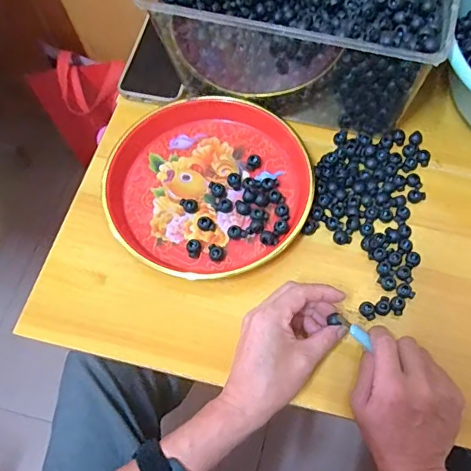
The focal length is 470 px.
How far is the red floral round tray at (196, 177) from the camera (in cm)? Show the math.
Edge pixels: (102, 187), (314, 187)
True size ≈ 23.1 cm
Size in pixels = 314 - 102 = 212 px
Distance from the camera = focal length × true size / size in pixels = 470 × 23.1 / 212 = 51.2 cm
